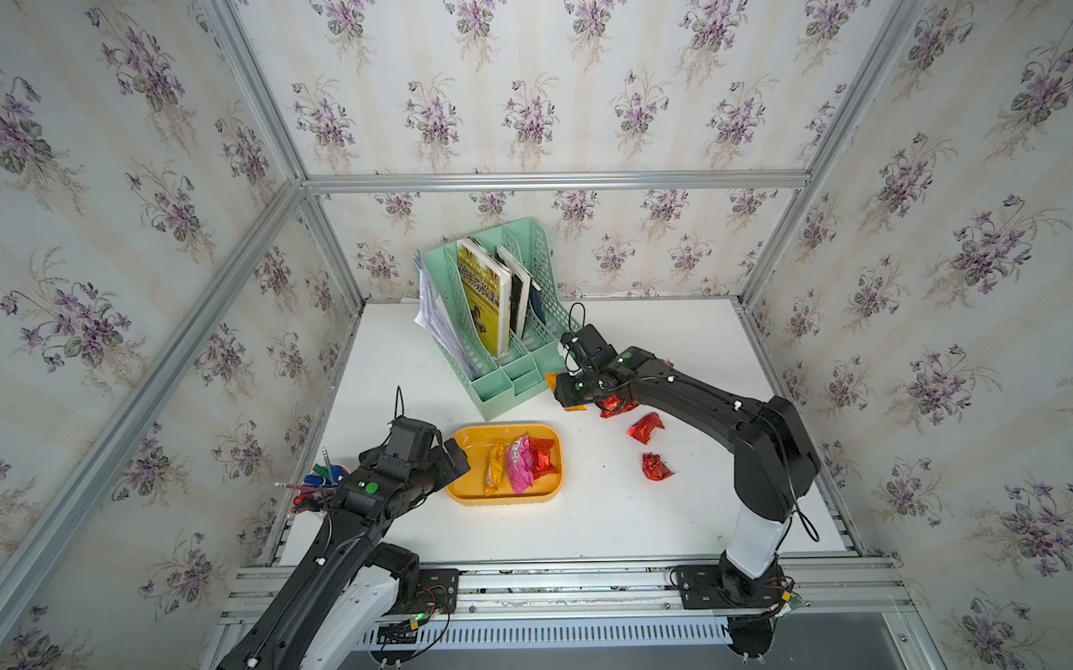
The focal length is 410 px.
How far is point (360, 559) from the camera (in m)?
0.503
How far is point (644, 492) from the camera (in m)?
0.881
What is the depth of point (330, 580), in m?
0.460
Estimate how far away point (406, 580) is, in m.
0.651
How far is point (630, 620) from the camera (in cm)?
72.5
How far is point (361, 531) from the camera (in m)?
0.497
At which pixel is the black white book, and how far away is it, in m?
(520, 278), 0.983 m
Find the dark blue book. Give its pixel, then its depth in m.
(537, 305), 1.058 m
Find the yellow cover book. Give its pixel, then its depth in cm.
(488, 283), 94.6 cm
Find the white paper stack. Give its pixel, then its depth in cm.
(430, 315), 79.6 cm
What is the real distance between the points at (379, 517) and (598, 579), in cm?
45.9
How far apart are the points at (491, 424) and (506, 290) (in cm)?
31.4
